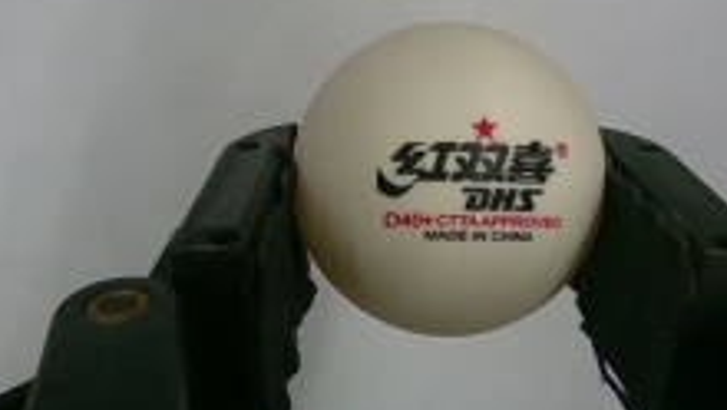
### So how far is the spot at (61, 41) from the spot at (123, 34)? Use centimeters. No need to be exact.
Around 2 cm

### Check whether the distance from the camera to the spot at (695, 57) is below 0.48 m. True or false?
True

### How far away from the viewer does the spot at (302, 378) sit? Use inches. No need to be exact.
Around 9 in

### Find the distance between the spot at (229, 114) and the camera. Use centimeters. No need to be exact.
Around 25 cm

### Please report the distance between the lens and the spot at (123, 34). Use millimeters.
Around 251 mm

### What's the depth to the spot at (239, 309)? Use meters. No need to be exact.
Around 0.08 m

